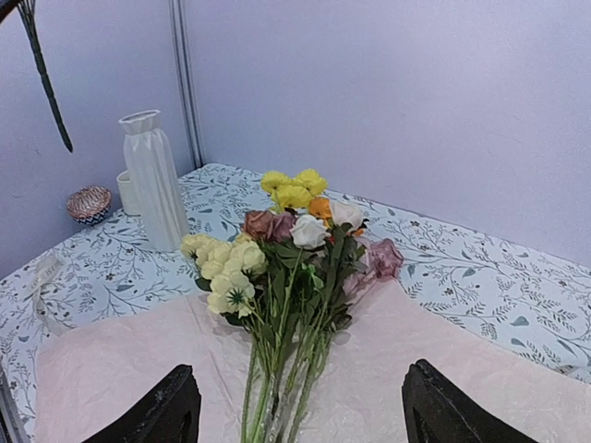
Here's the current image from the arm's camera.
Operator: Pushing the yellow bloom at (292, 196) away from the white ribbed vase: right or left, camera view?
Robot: right
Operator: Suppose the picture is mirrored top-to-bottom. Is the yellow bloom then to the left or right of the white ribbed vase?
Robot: right
